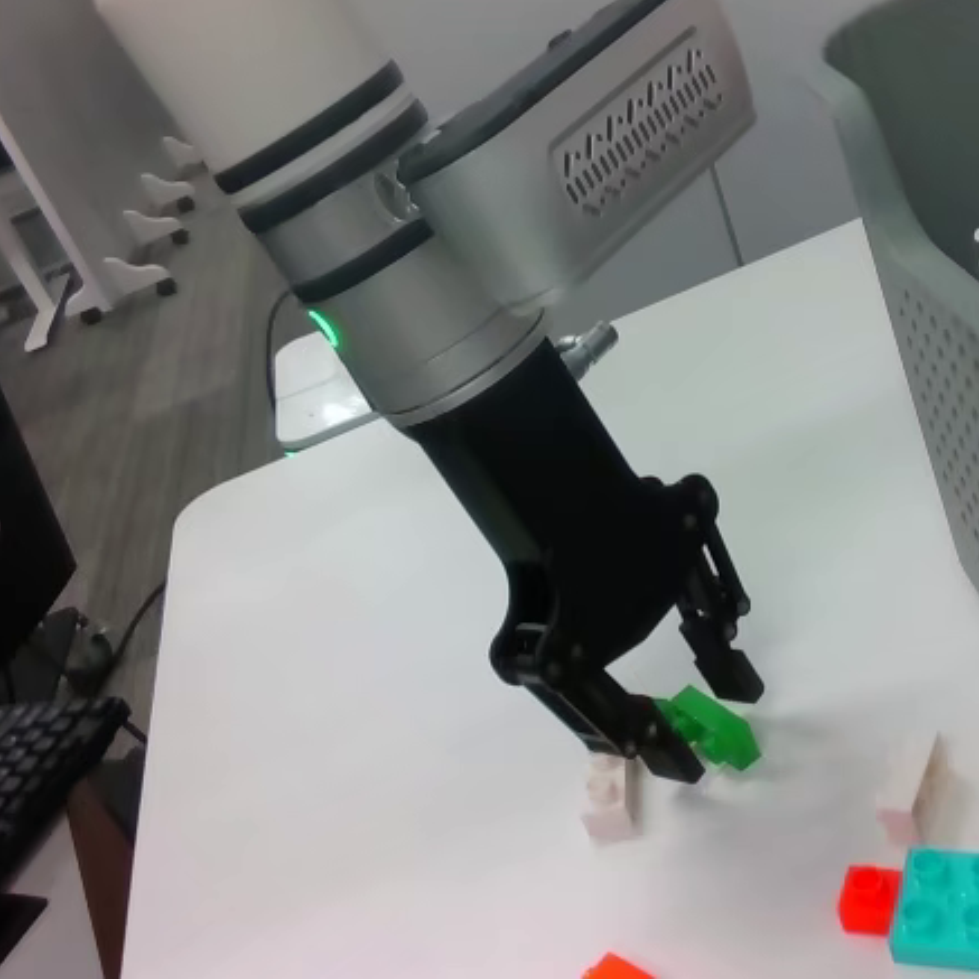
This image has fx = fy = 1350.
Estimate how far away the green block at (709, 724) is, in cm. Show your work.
Real size ≈ 3.2 cm
Endpoints: (677, 695), (752, 763)
Size in pixels = √((752 - 677)² + (763 - 695)²) = 101 px
Distance from the camera = focal length · real size / size in pixels = 1350 · 3.2 / 101 = 42.8 cm
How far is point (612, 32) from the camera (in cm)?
31.1
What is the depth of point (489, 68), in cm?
86.7
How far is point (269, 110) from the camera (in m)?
0.31
